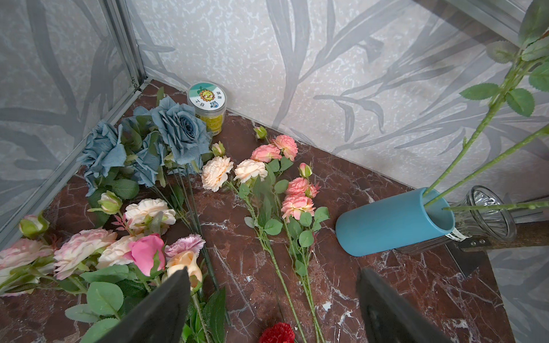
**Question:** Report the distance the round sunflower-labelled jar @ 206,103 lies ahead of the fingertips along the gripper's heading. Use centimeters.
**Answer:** 36.9

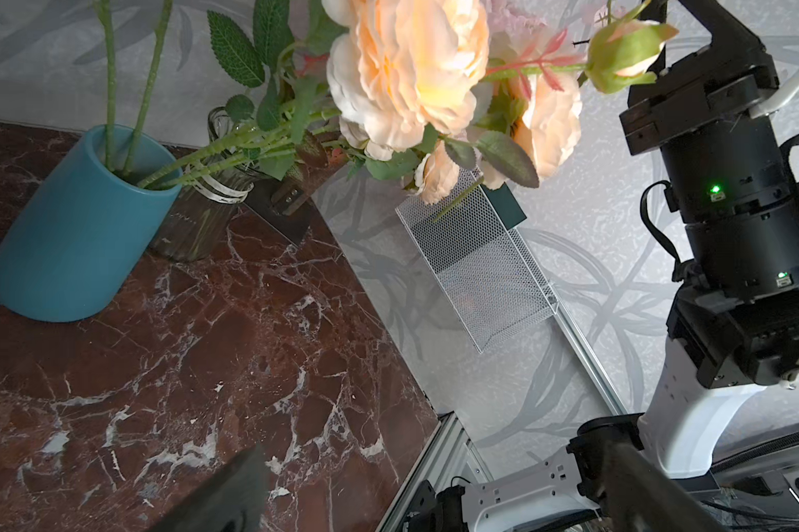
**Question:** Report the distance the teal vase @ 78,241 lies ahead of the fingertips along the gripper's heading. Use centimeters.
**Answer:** 22.4

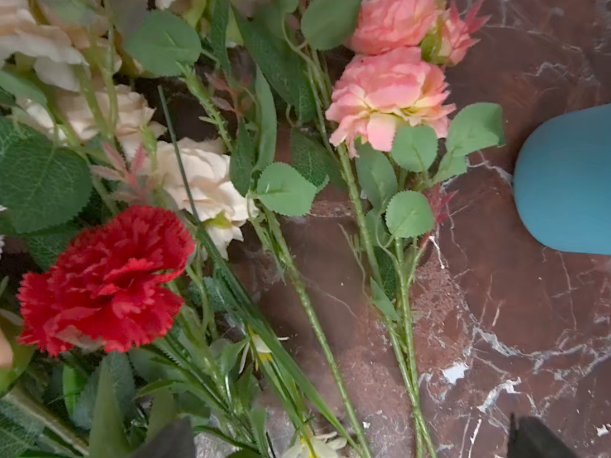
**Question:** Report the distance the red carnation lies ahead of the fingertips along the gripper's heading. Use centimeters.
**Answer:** 5.7

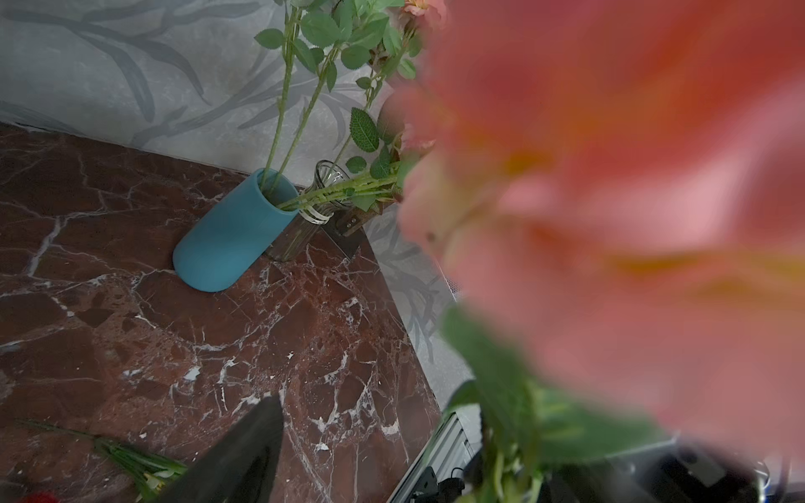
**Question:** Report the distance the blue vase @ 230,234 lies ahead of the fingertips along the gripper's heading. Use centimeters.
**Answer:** 29.2

